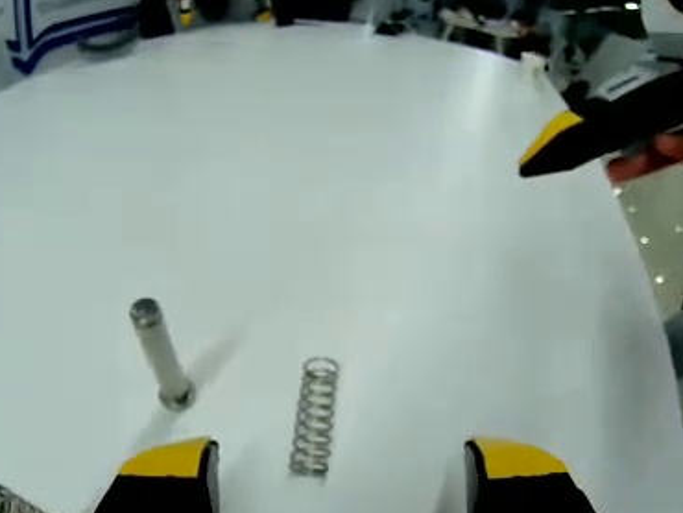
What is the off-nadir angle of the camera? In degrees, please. 51
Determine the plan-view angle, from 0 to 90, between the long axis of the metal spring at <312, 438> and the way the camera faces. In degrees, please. 1
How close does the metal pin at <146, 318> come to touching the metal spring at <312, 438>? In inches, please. 1.8
